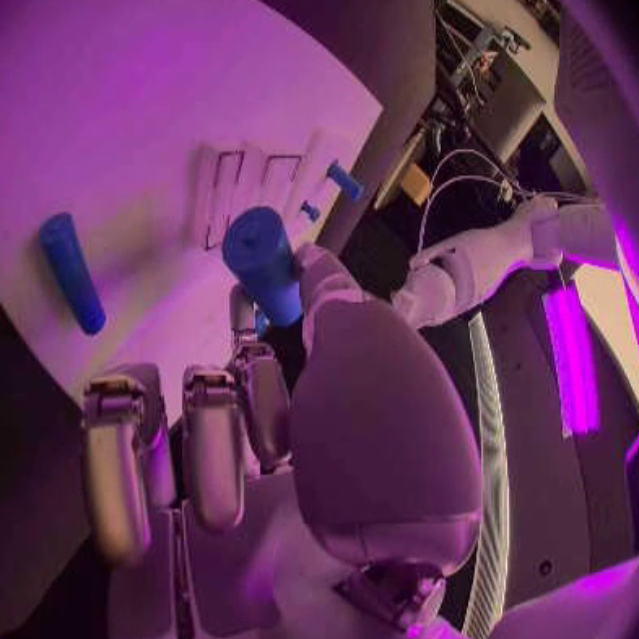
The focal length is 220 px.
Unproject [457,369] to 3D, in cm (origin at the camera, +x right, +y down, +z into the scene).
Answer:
(156.8, 41.9, 219.7)

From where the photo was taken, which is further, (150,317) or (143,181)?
(150,317)

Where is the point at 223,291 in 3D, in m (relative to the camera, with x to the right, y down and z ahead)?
(-0.095, -0.023, 0.204)

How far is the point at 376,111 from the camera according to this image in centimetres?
24.3

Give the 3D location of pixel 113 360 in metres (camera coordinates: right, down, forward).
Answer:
(-0.138, 0.019, 0.105)

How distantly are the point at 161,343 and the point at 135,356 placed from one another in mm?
27

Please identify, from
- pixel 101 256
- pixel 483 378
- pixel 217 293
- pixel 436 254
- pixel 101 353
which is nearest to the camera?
pixel 101 256

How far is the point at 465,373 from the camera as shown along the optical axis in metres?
2.265

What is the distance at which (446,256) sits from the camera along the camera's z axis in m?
0.343

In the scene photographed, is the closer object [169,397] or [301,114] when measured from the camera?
[301,114]

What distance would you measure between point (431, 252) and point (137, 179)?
402 mm

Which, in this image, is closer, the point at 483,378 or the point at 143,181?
the point at 143,181

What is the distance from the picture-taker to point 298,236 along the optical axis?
28.3 centimetres

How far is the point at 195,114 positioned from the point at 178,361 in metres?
0.185

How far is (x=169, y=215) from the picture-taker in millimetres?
98

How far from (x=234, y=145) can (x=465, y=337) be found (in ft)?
10.836

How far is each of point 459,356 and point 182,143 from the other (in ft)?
9.466

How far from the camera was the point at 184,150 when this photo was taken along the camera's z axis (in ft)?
0.272

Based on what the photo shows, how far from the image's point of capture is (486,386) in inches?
81.48

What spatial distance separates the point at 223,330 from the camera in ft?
0.860

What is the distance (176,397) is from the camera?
0.237 meters

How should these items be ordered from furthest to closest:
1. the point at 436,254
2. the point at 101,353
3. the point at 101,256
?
the point at 436,254, the point at 101,353, the point at 101,256

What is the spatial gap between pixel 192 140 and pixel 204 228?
44mm
